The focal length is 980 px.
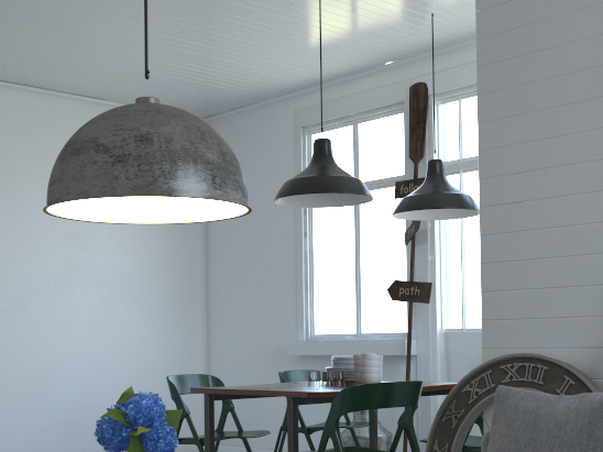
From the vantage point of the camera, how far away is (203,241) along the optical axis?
417 inches

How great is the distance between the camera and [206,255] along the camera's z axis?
10.6 m

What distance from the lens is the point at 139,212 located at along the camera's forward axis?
3.11 metres

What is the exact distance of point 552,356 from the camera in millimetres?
4815

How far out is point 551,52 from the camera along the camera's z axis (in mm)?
4976

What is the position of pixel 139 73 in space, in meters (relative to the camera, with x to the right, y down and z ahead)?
(-1.47, -1.38, 8.95)

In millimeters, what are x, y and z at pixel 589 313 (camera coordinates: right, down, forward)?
(1369, 422, 4701)

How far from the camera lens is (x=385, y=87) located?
8.89m

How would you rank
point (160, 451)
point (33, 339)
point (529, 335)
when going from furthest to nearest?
1. point (33, 339)
2. point (529, 335)
3. point (160, 451)

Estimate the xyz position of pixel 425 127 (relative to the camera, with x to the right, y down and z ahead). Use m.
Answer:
(1.05, -0.83, 8.48)

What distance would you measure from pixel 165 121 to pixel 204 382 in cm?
460

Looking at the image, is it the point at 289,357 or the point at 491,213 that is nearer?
the point at 491,213

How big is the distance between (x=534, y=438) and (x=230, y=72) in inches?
222

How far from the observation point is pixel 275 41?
8.14 metres

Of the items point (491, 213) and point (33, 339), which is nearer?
point (491, 213)

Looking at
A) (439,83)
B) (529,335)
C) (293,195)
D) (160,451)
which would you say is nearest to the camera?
(160,451)

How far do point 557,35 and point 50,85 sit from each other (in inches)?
222

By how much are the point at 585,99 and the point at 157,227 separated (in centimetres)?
611

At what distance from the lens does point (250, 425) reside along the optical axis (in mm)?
9886

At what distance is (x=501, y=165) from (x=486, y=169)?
0.30 feet

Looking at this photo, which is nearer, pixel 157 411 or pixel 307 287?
pixel 157 411

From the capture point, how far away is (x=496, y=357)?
4971 millimetres

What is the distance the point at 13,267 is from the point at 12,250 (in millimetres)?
164
